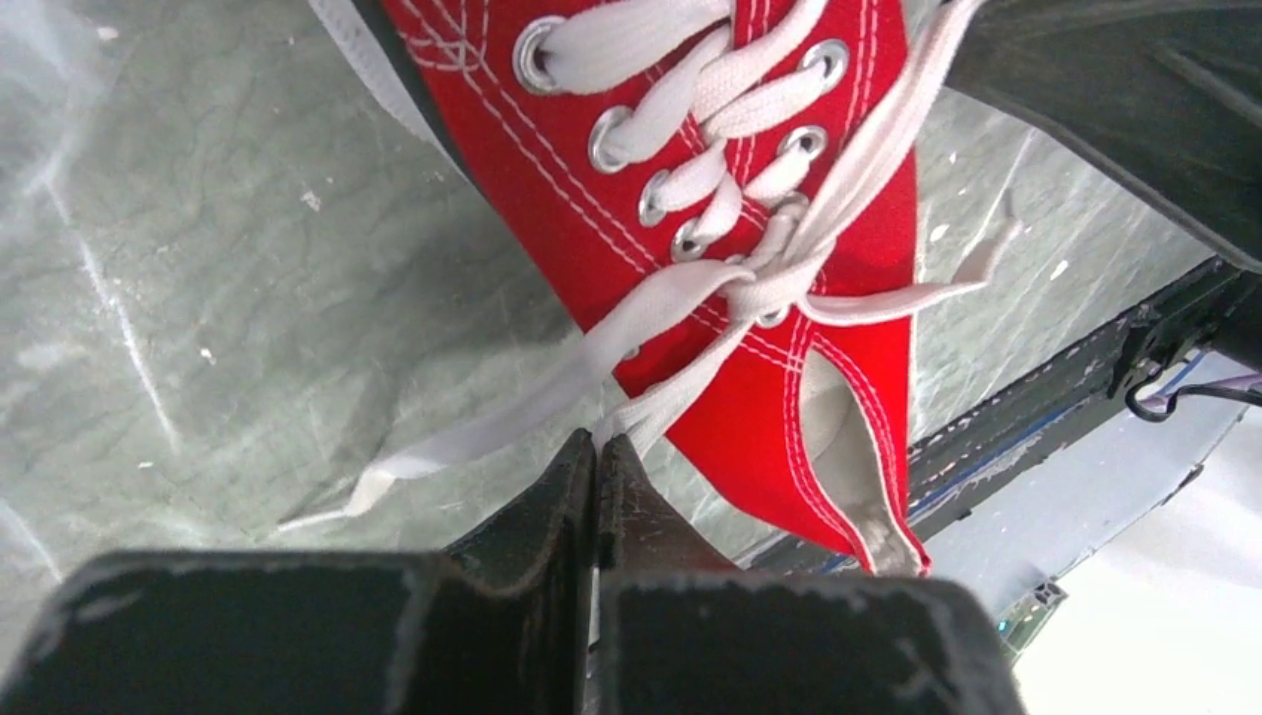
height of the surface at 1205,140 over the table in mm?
Its height is 75 mm.
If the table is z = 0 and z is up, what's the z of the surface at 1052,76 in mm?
Its height is 55 mm.
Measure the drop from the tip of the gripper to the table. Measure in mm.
I'd estimate 31 mm.
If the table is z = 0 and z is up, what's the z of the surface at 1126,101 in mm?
It's 65 mm up.
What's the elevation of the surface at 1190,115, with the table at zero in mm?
It's 73 mm up.
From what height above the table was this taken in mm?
The camera is at 125 mm.
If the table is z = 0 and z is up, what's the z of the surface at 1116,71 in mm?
It's 63 mm up.
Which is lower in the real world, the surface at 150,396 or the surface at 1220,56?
It's the surface at 150,396.
